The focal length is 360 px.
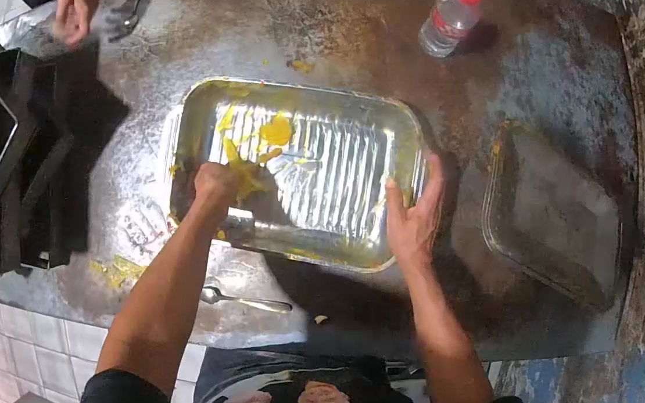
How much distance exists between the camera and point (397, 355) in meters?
0.633

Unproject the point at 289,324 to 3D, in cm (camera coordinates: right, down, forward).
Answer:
(-5.6, 22.9, 63.5)

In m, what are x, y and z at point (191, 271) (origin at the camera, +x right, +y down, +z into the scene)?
(-0.149, 0.079, 0.384)

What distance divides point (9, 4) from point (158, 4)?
1.985 m

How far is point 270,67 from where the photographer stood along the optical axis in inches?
24.02

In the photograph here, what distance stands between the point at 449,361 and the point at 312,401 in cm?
19.2

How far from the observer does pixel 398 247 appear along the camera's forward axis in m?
0.495

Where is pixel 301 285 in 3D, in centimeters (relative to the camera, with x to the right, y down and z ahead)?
(-3.6, 15.2, 63.2)

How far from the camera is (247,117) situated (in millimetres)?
612

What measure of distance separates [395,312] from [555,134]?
48.1 centimetres

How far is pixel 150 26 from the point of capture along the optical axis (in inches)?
23.49

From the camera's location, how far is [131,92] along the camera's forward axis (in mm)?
609

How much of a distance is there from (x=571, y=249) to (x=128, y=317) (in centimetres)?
75.9

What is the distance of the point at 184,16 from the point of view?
597 millimetres

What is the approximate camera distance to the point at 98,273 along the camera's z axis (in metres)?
0.622

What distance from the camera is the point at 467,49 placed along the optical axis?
61.4cm
